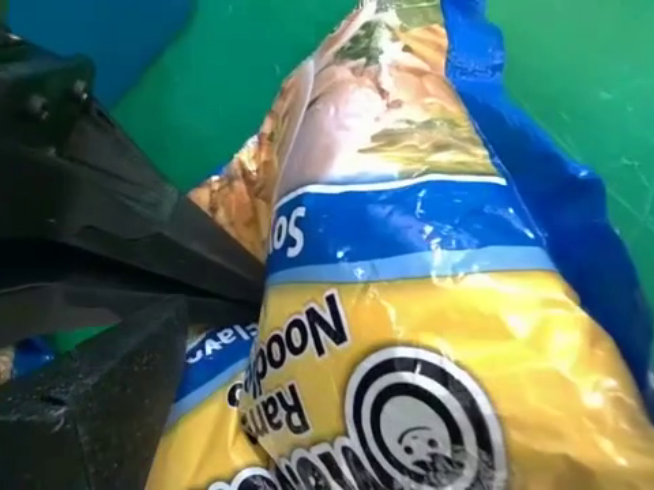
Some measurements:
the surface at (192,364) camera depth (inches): 4.4
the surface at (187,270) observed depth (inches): 4.3
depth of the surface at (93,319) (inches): 4.2
